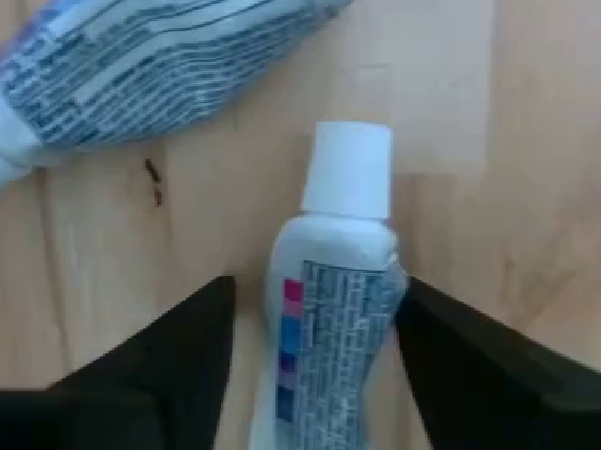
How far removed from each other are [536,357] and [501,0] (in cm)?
7.4

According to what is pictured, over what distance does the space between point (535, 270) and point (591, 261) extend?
0.045 feet

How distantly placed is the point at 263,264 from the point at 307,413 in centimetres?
3.3

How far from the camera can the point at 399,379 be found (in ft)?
0.389

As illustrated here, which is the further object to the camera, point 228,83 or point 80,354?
point 80,354

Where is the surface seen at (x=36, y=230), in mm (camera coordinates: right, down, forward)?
(-59, 1, 102)

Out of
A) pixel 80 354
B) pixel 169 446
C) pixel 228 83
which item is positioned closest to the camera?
pixel 169 446

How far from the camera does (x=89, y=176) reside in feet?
0.330

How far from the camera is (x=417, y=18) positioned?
101 millimetres

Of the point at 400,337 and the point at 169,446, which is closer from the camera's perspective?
the point at 169,446

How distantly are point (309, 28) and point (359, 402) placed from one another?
0.071 m

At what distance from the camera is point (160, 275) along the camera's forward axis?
10.7cm

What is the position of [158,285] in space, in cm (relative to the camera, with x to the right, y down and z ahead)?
(-3.2, 1.4, 10.7)

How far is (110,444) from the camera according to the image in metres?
0.044

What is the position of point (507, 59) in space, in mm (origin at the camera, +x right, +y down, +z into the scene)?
(44, -36, 105)

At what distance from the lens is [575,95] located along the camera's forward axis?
108mm

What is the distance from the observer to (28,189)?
0.100 meters

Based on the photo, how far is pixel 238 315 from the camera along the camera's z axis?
0.364 ft

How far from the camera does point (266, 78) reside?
0.100 metres

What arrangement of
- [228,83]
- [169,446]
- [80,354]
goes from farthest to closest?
[80,354]
[228,83]
[169,446]

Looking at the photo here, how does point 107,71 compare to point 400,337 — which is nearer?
point 107,71

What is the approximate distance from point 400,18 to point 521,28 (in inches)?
1.04
